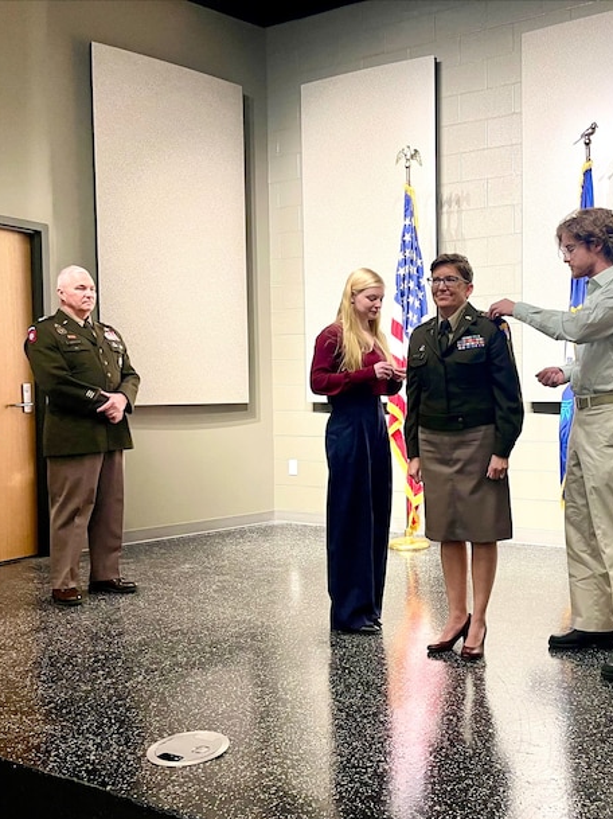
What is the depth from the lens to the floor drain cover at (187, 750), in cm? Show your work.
Edge pixels: (145, 755), (229, 742)
Actual span parallel to the image plane ≈ 23.3 cm
Apparent span = sqrt((229 - 145)^2 + (755 - 742)^2) = 85 px
Focal length ≈ 950 px
Depth = focal length * actual span / apparent span = 950 * 23.3 / 85 = 260.4 cm
